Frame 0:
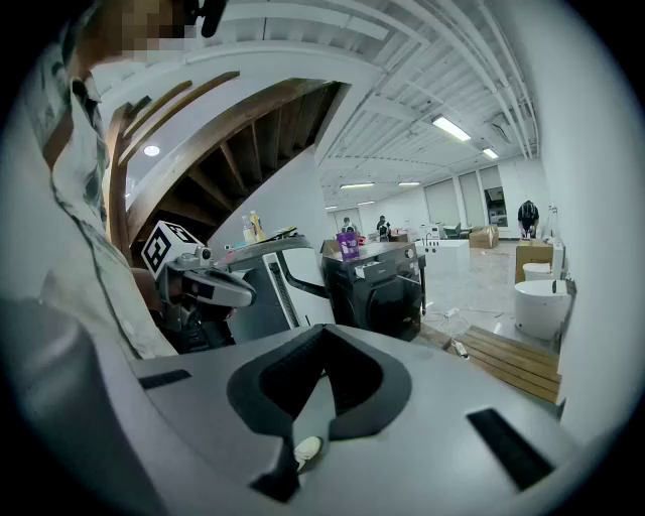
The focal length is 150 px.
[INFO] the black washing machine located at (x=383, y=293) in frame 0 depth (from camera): 96cm
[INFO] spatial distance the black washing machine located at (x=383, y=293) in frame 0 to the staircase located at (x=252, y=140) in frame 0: 161cm
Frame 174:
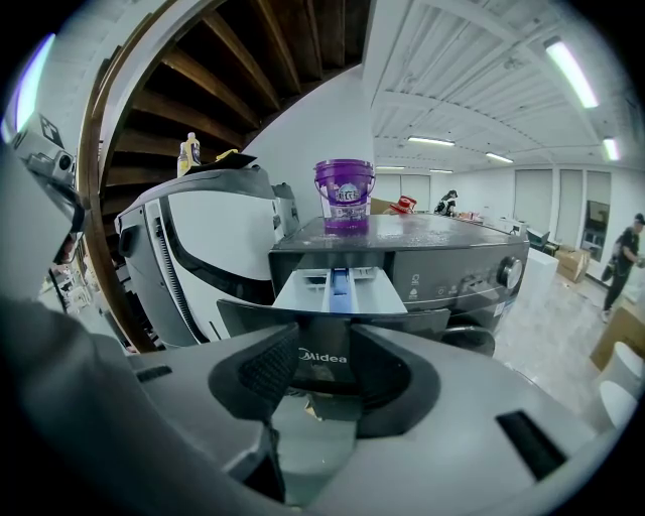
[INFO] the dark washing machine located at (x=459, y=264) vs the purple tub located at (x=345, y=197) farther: the purple tub
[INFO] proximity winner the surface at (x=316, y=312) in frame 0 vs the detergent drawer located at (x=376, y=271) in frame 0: the detergent drawer located at (x=376, y=271) in frame 0
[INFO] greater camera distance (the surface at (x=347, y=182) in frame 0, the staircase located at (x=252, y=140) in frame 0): the surface at (x=347, y=182) in frame 0
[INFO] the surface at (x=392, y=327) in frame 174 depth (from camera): 10cm
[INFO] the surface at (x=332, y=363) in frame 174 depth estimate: 12cm
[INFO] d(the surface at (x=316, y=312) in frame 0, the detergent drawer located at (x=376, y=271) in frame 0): 49cm
